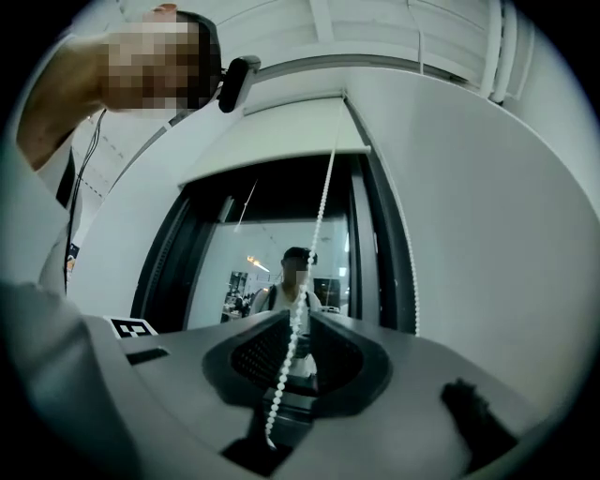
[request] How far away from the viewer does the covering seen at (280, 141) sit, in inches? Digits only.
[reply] 18.4
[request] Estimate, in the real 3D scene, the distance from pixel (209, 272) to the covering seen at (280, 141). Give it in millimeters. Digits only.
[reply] 628
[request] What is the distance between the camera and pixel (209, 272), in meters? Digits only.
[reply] 0.567
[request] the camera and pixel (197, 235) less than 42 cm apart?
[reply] No
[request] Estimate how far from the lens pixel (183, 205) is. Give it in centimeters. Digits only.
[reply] 49.4
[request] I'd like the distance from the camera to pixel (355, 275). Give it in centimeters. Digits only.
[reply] 28.8
